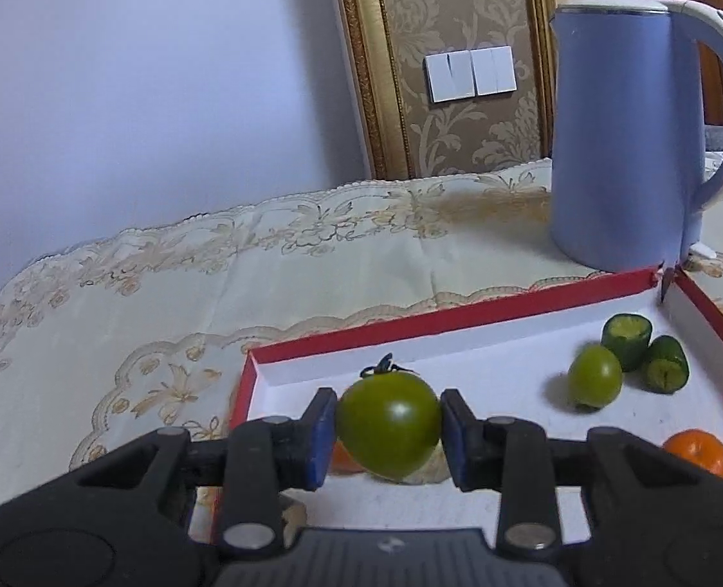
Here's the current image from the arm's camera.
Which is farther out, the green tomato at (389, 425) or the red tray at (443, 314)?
That's the red tray.
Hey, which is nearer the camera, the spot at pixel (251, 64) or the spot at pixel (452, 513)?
The spot at pixel (452, 513) is in front.
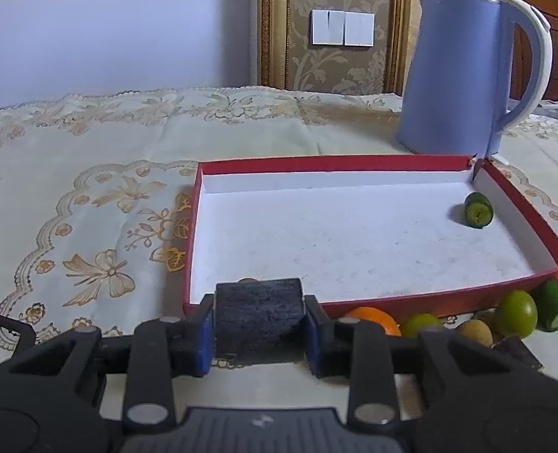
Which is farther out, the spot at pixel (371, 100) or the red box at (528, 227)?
That's the spot at pixel (371, 100).
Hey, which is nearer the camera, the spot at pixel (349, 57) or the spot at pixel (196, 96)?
The spot at pixel (196, 96) is in front.
